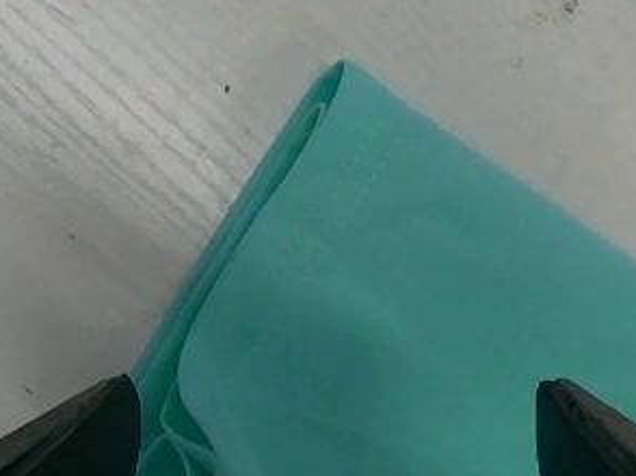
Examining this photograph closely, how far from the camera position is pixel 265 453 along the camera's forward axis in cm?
20.7

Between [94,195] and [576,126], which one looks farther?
[576,126]

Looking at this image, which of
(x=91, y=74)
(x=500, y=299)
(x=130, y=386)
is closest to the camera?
(x=130, y=386)

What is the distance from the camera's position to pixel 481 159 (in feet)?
0.721

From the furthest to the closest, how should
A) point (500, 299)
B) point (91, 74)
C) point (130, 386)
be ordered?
point (500, 299), point (91, 74), point (130, 386)

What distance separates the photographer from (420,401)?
217 mm

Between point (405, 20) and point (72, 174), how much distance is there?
0.290 feet

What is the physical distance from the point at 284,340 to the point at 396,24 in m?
0.083

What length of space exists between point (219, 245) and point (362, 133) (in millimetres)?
44

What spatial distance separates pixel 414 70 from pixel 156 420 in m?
0.106

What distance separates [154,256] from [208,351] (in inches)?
1.00

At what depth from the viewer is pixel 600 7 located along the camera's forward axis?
0.229 meters

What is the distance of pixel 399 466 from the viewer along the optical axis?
0.216 m

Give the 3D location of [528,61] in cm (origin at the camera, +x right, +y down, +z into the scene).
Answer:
(5.6, -4.6, 22.4)

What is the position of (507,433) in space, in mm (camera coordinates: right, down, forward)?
(51, 53, 224)

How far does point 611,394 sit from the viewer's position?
0.233 metres

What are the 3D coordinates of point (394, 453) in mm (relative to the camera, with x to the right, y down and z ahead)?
(20, 56, 216)

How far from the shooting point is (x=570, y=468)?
0.405 feet

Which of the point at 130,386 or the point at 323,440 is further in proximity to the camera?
the point at 323,440

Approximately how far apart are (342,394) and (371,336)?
1.6 cm

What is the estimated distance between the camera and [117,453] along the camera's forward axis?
13.7 cm

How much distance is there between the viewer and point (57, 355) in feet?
0.643
